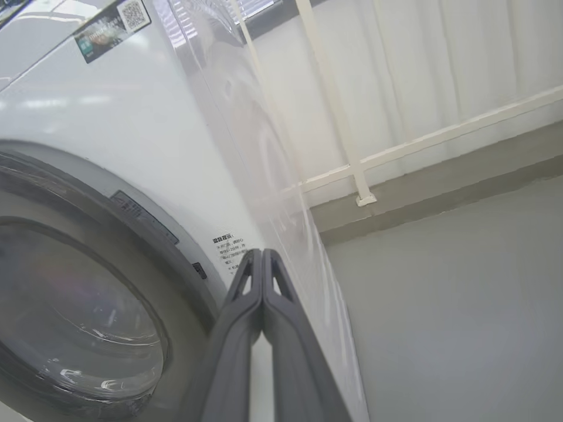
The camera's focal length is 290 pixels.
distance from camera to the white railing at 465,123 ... 96.0 cm
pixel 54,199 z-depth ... 19.4 cm
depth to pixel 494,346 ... 56.7 cm
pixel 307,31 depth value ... 82.7 cm
